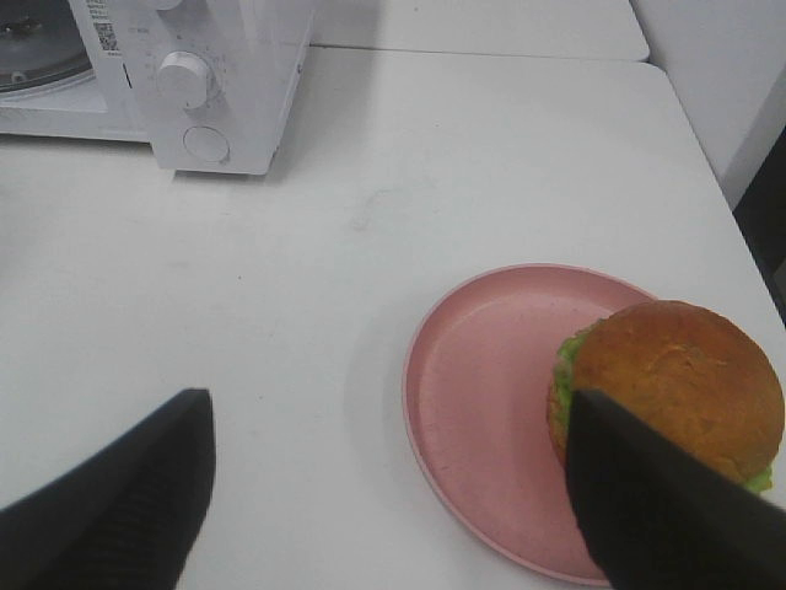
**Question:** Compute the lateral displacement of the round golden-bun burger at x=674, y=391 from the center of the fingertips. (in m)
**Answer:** right by 0.127

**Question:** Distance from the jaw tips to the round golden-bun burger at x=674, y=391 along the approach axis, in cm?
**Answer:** 13.3

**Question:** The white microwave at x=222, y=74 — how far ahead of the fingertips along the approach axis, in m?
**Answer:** 0.375

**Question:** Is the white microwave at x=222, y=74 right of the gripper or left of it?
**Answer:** left

